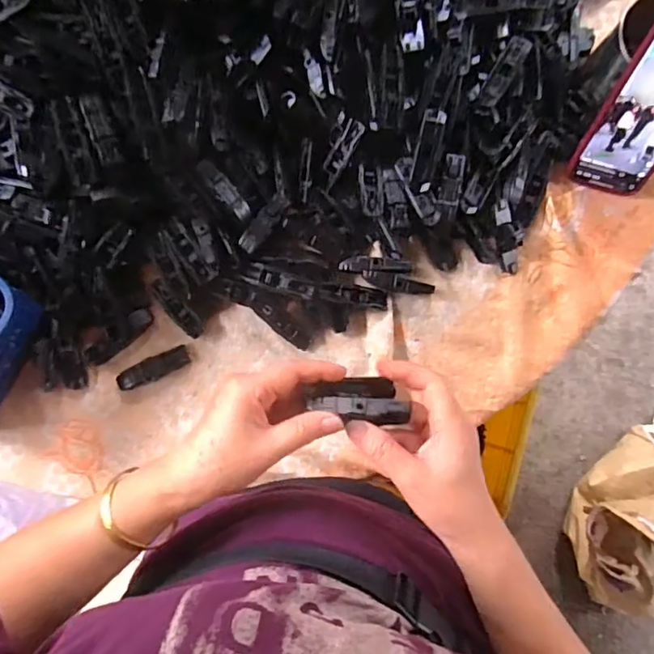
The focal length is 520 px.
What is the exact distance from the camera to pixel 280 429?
1.121ft

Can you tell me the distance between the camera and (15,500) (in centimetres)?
63.9

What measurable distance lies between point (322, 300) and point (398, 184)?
5.32 inches

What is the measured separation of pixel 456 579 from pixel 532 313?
281mm

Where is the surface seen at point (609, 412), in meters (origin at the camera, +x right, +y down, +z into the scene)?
(0.683, 0.206, 1.260)

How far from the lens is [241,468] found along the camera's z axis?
329 millimetres

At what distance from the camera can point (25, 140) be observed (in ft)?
1.53

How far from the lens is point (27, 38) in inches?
17.55

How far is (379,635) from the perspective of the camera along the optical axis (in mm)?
270

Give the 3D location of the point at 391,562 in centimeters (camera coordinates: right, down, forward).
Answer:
(4.4, 16.0, 35.4)

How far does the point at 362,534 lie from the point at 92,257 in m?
0.35

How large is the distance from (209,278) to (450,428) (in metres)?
0.28

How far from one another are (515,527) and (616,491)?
262 mm

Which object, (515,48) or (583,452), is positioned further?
(583,452)

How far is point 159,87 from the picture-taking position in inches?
17.84

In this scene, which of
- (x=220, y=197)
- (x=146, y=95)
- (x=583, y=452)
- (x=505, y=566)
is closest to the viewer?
(x=505, y=566)

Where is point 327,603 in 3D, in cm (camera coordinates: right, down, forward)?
(0.0, 15.2, 28.7)

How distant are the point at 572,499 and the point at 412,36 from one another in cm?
110.9

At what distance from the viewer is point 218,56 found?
46.5 centimetres

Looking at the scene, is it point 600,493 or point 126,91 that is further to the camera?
point 600,493

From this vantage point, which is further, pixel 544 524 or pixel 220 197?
pixel 544 524

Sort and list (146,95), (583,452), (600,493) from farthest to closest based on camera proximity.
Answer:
(583,452) → (600,493) → (146,95)

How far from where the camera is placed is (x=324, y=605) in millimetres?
286
